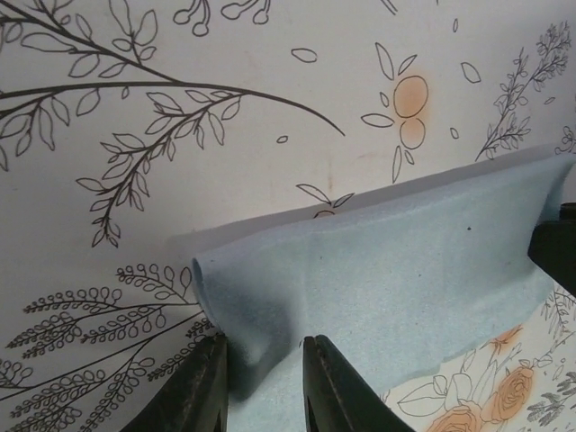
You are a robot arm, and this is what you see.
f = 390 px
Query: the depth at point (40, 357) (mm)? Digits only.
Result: 75
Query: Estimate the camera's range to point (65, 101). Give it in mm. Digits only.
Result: 68
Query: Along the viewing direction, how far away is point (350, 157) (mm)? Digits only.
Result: 103
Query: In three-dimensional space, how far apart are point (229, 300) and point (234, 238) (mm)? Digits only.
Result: 15
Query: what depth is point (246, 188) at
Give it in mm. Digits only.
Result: 90
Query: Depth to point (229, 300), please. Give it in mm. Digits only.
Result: 93
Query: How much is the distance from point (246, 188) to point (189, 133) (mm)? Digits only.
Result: 18
